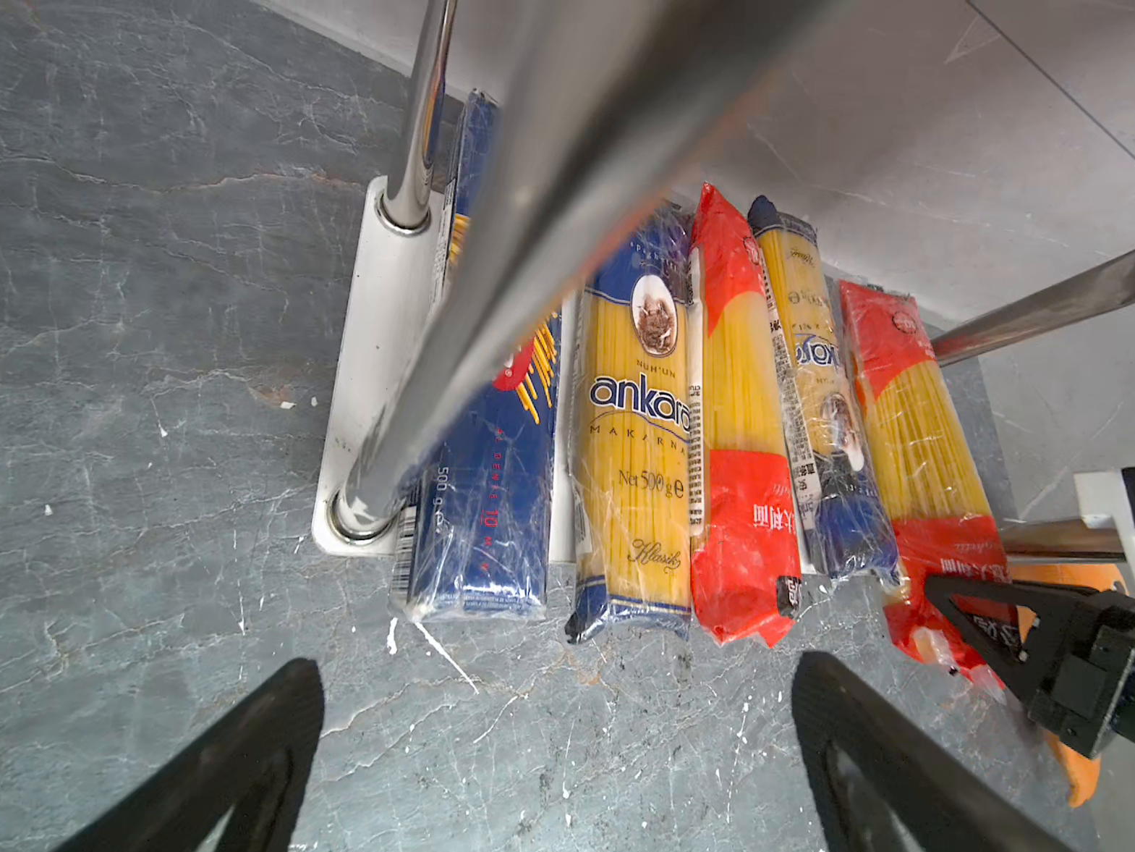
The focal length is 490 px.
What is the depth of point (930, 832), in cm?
6.3
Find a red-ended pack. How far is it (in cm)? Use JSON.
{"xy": [746, 574], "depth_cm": 26.0}
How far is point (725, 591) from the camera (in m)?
0.259
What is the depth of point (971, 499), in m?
0.353
